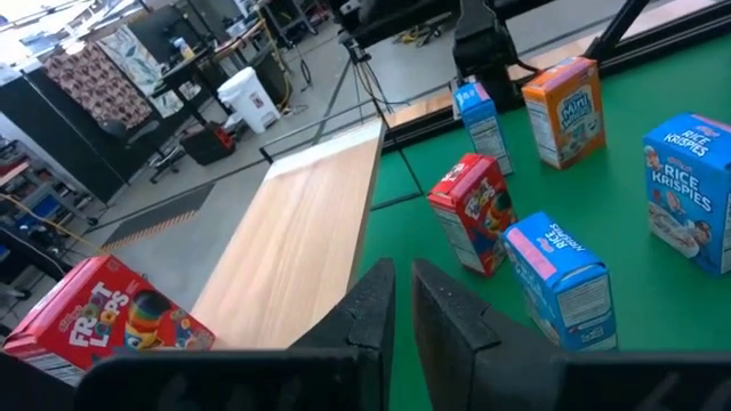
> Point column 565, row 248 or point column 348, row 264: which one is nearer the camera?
point column 565, row 248
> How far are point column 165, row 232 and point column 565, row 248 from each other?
approximately 362 cm
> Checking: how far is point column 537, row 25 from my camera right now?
approximately 294 cm
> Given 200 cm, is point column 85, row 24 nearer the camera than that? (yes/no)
no
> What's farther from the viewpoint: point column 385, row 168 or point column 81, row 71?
point column 81, row 71
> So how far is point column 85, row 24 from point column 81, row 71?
approximately 62 cm
